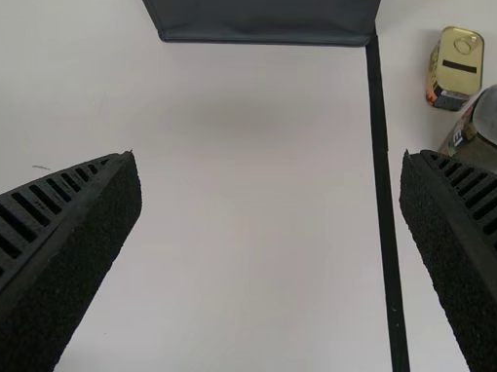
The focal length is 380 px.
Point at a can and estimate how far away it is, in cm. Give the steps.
Location: (456, 60)
Endpoints: (450, 110), (461, 28)
Apparent span = √((461 − 450)² + (110 − 28)²) = 83 px
Real span ≈ 11.0 cm
Depth = focal length × real span / apparent span = 380 × 11.0 / 83 = 50.4 cm
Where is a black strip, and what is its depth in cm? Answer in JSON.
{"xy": [373, 67], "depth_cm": 53.1}
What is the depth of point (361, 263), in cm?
42.0
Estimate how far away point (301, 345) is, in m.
0.385
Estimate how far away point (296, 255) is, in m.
0.422
